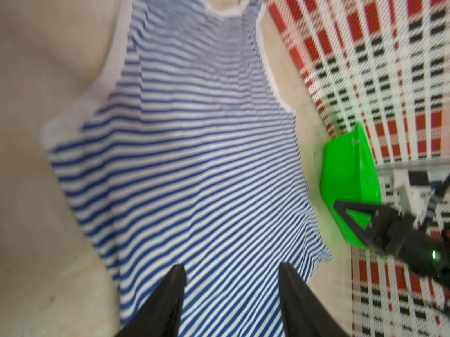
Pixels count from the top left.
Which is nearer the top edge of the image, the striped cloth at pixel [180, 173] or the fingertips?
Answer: the striped cloth at pixel [180, 173]
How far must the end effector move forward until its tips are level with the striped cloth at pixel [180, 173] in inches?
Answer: 4.5 inches
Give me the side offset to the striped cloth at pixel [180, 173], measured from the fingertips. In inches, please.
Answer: left by 2.0 inches
